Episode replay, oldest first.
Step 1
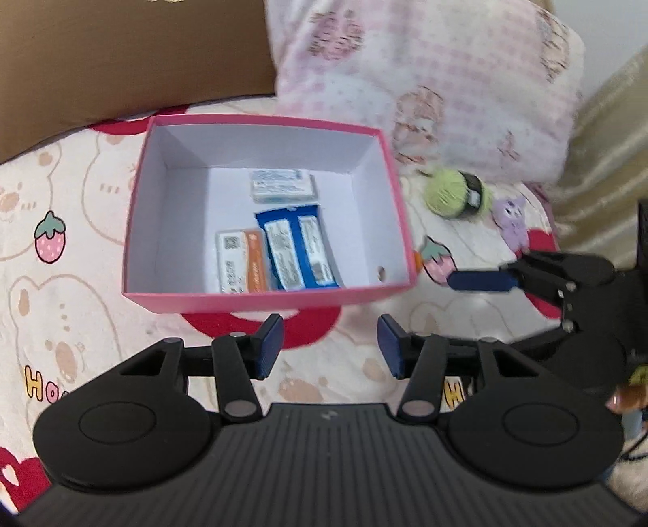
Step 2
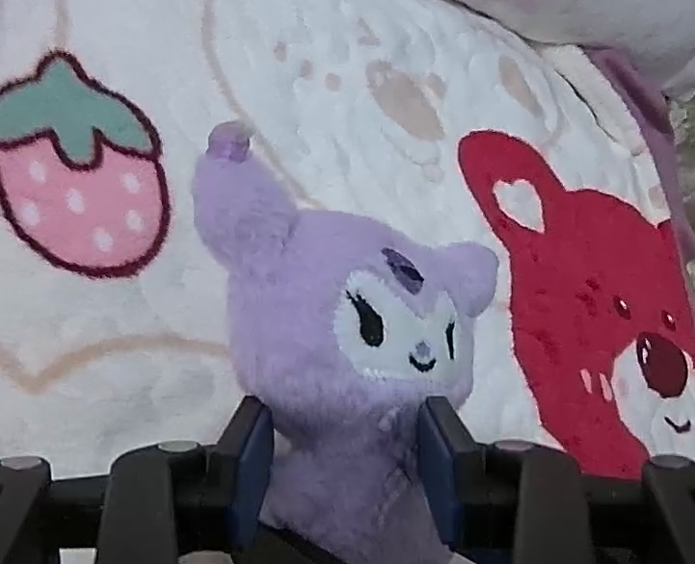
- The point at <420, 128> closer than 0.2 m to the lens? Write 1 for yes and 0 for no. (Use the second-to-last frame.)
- 0
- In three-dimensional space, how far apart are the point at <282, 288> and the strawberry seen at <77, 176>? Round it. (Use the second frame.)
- approx. 0.10 m
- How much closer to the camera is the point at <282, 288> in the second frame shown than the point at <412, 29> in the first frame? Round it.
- 0.17 m
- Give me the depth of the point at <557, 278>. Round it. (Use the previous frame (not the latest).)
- approx. 0.16 m
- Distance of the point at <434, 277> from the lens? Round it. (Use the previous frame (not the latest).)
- approx. 0.44 m
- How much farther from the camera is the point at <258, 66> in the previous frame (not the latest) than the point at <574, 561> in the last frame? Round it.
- 0.30 m
